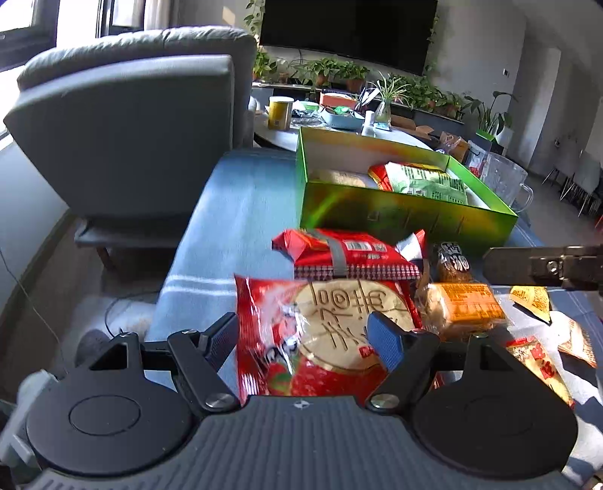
Give me the depth of the orange-labelled cake located at x=463, y=305.
181 mm
What distance is the blue-clothed table located at x=234, y=225 from the camera at?
277 mm
For this photo, is pixel x=385, y=49 or the small dark-labelled snack located at x=452, y=261 closer to the camera?
the small dark-labelled snack located at x=452, y=261
How much distance separates the camera from the green packet located at x=426, y=181?
307 mm
I need to know which is nearer the camera, the grey armchair located at x=132, y=132 or the red packet located at x=320, y=339.
the red packet
Find the distance between the green box located at x=407, y=218 and the camera.
259 mm
Estimate the extra distance from the camera to pixel x=389, y=93 compared with pixel x=458, y=297.
887 mm
Does pixel x=280, y=20 lie beyond 800 mm of the camera? (yes/no)
yes
